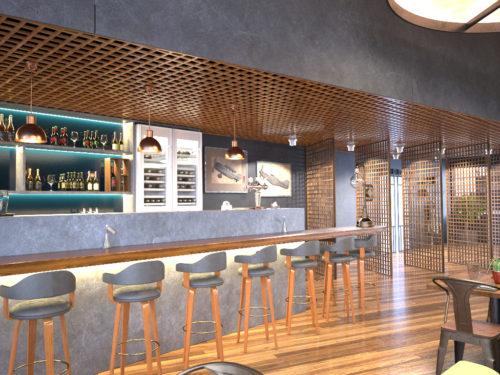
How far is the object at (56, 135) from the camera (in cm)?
555.7
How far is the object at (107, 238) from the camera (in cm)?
385.5
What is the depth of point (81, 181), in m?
5.792
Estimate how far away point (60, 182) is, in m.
5.657
